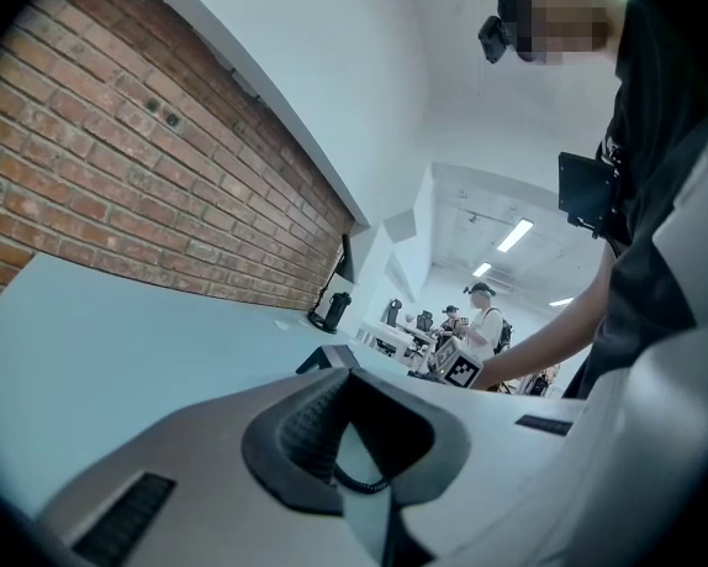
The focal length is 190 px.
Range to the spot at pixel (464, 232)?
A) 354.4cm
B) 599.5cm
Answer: A)
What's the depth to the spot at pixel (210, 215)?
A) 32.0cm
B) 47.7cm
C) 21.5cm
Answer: B)
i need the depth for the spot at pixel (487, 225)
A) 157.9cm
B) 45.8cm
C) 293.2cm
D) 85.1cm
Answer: C)
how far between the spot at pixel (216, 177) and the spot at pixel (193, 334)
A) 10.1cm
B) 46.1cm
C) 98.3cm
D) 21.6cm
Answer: B)
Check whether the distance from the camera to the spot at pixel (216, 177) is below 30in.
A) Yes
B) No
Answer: A)
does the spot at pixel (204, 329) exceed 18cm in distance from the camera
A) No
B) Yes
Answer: B)
